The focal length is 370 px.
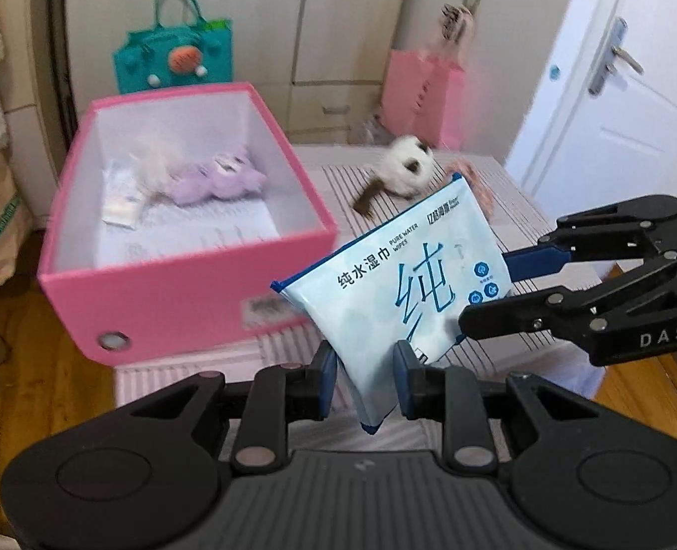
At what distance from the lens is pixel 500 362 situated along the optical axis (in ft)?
1.07

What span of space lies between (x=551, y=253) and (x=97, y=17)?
114.2 centimetres

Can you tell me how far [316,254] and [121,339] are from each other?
160 mm

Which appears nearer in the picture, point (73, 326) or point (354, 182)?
point (73, 326)

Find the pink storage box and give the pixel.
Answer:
(183,298)

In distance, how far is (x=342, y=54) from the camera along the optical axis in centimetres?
110.3

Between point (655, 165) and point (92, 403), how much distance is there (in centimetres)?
200.5

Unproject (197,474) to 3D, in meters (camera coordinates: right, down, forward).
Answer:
(-0.024, 0.034, 0.053)

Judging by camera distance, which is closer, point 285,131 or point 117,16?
point 117,16

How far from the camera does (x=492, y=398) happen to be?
0.09 metres

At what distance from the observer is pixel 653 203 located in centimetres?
16.3

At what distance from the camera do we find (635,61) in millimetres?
571

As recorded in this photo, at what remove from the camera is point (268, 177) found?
1.271 feet

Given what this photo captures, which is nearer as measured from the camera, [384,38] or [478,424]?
[478,424]

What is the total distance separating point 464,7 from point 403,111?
37.4cm

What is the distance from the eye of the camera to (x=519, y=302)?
0.15 meters

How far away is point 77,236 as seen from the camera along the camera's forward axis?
263 millimetres

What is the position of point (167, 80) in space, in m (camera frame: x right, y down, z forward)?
(-0.430, -0.472, 0.760)
